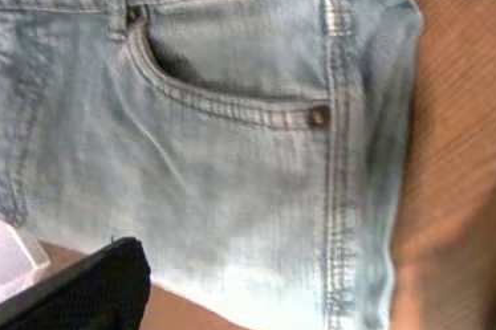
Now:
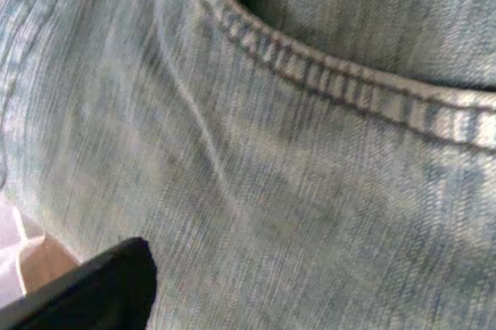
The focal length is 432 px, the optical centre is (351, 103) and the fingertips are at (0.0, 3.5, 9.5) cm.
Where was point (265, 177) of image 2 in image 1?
[202, 168]
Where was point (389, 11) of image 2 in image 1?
[247, 66]
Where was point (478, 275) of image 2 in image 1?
[303, 183]
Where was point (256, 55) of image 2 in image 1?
[182, 101]
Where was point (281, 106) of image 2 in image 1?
[203, 127]
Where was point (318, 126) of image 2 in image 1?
[225, 134]
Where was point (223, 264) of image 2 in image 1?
[188, 221]
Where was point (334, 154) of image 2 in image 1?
[236, 146]
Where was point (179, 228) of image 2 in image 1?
[158, 209]
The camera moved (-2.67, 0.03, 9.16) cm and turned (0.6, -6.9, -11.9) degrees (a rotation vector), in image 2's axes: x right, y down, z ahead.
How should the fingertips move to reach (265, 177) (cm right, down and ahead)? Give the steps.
In image 1: (202, 168)
Lens distortion: small
Corrected for the turn = (202, 168) rotated by (-0.6, 6.9, 11.9) degrees = (247, 144)
Parallax in y = 144 − 177 = -33 px
Pixels from centre = 144 − 103 = 41 px
Depth = (focal length × move down − pixels from centre × move ahead) ÷ parallax = (432 × 0.03 − 41 × 9.16) ÷ (-33) = (12.96 − 375.56) ÷ (-33) = -362.6 ÷ (-33) = 11.0 cm
Right of the camera = (x − centre x) × depth ÷ focal length = (265 − 351) × 11.0 ÷ 432 = -2.2 cm
Down from the camera = (y − centre y) × depth ÷ focal length = (177 − 103) × 11.0 ÷ 432 = 1.9 cm
Offset = (right, down, depth) − fingertips = (-2.2, 1.9, 11.0) − (0.0, 3.5, 9.5) = (-2.2, -1.6, 1.5) cm
Between the fingers? no
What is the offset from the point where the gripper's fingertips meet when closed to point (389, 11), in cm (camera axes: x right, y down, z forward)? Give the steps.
In image 1: (247, 66)
Lens distortion: small
Corrected for the turn = (247, 66) rotated by (-0.6, 6.9, 11.9) degrees = (310, 56)
Parallax in x = 310 − 389 = -79 px
Pixels from centre = 310 − 351 = -41 px
Depth = (focal length × move right − pixels from centre × move ahead) ÷ parallax = (432 × (-2.67) − (-41) × 9.16) ÷ (-79) = (-1153.44 − (-375.56)) ÷ (-79) = -777.88 ÷ (-79) = 9.8 cm
Right of the camera = (x − centre x) × depth ÷ focal length = (389 − 351) × 9.8 ÷ 432 = 0.9 cm
Down from the camera = (y − centre y) × depth ÷ focal length = (11 − 103) × 9.8 ÷ 432 = -2.1 cm
Offset = (right, down, depth) − fingertips = (0.9, -2.1, 9.8) − (0.0, 3.5, 9.5) = (0.9, -5.6, 0.3) cm
Between the fingers? no
